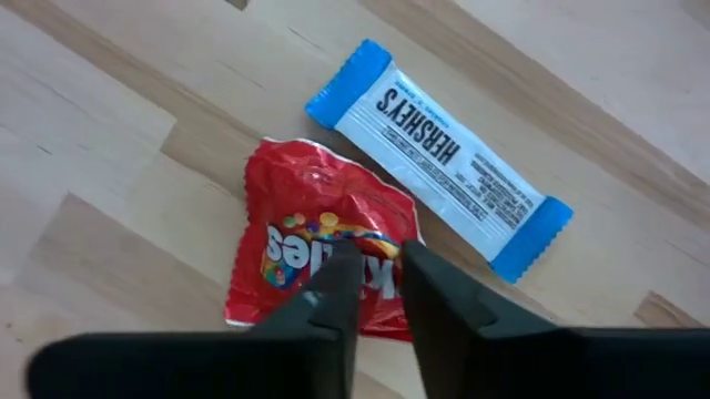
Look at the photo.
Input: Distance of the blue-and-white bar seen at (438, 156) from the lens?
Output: It's about 12.0 centimetres away.
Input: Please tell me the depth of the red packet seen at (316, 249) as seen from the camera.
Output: I'd say 10.8 centimetres.
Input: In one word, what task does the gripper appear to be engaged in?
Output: Grasping
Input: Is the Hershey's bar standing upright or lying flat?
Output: Lying flat
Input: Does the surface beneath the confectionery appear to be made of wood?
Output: Yes, the surface appears to be made of wood.
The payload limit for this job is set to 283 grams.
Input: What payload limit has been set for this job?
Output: The payload limit is 283 grams.
